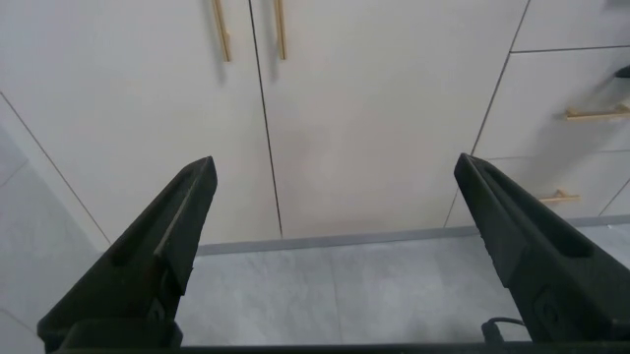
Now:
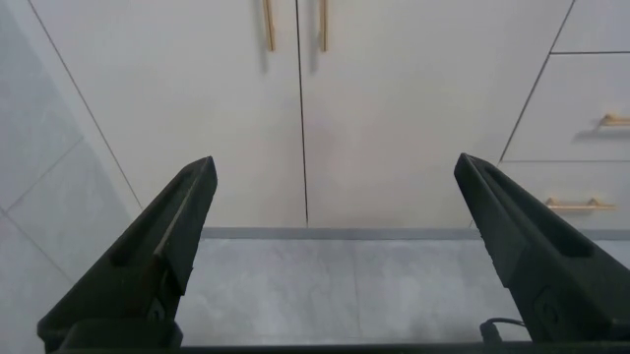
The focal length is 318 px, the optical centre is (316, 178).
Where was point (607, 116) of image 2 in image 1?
[568, 111]
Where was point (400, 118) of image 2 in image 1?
[367, 123]
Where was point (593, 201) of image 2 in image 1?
[558, 192]
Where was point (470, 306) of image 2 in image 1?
[450, 305]
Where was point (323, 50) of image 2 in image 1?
[282, 58]
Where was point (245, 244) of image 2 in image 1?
[219, 260]
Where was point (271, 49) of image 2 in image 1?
[227, 59]
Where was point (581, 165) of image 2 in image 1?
[547, 159]
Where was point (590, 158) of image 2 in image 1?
[554, 152]
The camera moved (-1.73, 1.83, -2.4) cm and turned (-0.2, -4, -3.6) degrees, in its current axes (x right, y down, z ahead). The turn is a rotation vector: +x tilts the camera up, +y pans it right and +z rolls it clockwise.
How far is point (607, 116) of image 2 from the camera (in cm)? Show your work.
In image 1: (568, 111)
Lens distortion: small
Without the rotation = (568, 111) rotated by (0.2, 4, 3.6) degrees = (611, 123)
Parallax in y = 123 − 116 = 7 px, too small to triangulate
Depth by eye ≈ 61.6 cm
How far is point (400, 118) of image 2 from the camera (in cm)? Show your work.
In image 1: (367, 123)
Lens distortion: small
Without the rotation = (367, 123) rotated by (0.2, 4, 3.6) degrees = (394, 125)
Parallax in y = 125 − 118 = 7 px, too small to triangulate
Depth by eye ≈ 61.5 cm
